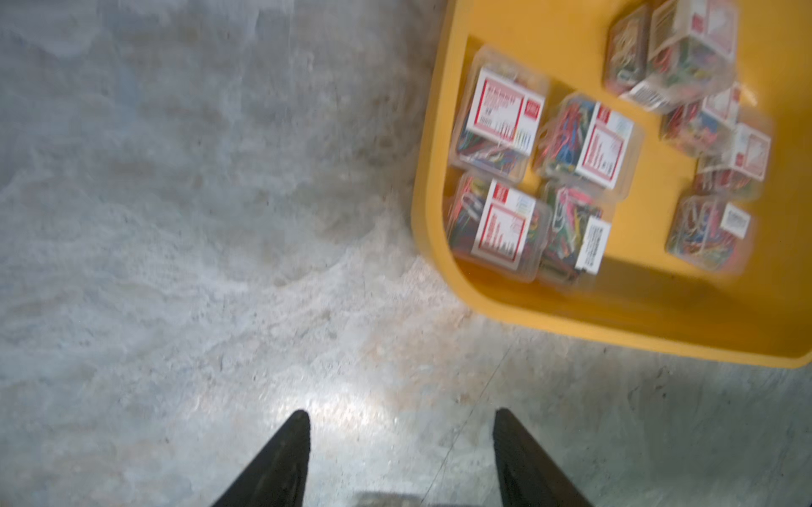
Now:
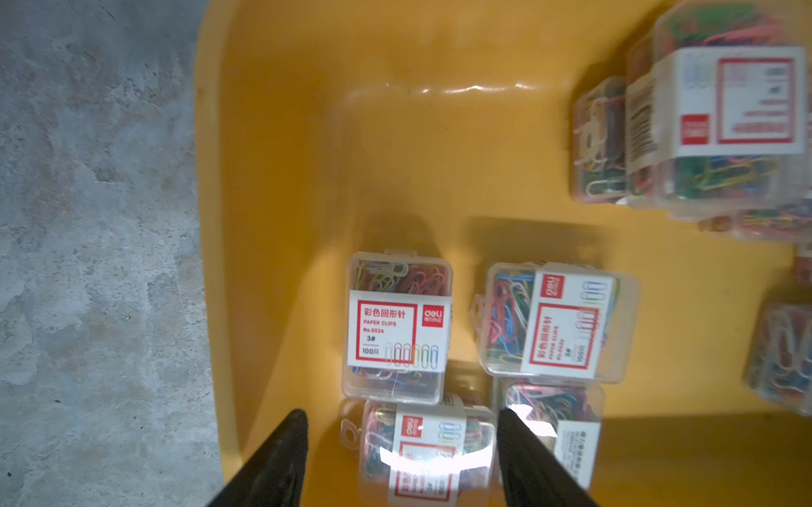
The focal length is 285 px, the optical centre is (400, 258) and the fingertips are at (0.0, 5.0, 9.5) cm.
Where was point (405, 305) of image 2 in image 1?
[516, 94]
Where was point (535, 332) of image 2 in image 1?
[588, 144]
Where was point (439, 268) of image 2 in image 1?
[537, 82]
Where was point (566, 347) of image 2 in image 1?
[603, 160]
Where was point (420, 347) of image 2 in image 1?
[519, 130]
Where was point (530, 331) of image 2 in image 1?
[585, 143]
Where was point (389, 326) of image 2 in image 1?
[503, 106]
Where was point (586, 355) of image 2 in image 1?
[612, 171]
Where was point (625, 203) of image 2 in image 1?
[635, 92]
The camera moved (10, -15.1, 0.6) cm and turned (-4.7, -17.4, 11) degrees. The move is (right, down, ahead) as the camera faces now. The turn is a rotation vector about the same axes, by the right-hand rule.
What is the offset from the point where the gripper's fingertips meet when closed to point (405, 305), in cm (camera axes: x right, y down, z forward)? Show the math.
In image 1: (516, 94)
Lens distortion: small
With the camera's turn undone = (516, 94) rotated by (4.7, 17.4, -11) degrees = (598, -8)
Disparity in y = -8 - 305 = -313 px
Pixels from centre = -8 - 258 = -266 px
Depth = (focal length × move down - pixels from centre × move ahead) / disparity = (285 × (-15.1) - (-266) × 0.6) / (-313) = (-4303.5 - (-159.6)) / (-313) = -4143.9 / (-313) = 13.2 cm
Right of the camera ≈ 0.2 cm
Down from the camera ≈ 2.0 cm
From the fingertips = (right, down, depth) - fingertips = (0.2, 2.0, 13.2) - (0.0, 5.0, 9.5) = (0.2, -3.0, 3.7) cm
Would closing now pinch that exact spot? no
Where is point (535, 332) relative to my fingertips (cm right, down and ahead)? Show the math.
In image 1: (588, 144)
Lens distortion: small
With the camera's turn undone = (588, 144) rotated by (4.7, 17.4, -11) degrees = (723, 17)
Disparity in y = 17 - 332 = -315 px
Pixels from centre = 17 - 258 = -241 px
Depth = (focal length × move down - pixels from centre × move ahead) / disparity = (285 × (-15.1) - (-241) × 0.6) / (-315) = (-4303.5 - (-144.6)) / (-315) = -4158.9 / (-315) = 13.2 cm
Right of the camera ≈ 6.2 cm
Down from the camera ≈ 3.2 cm
From the fingertips = (right, down, depth) - fingertips = (6.2, 3.2, 13.2) - (0.0, 5.0, 9.5) = (6.2, -1.8, 3.7) cm
Would closing now pinch that exact spot? no
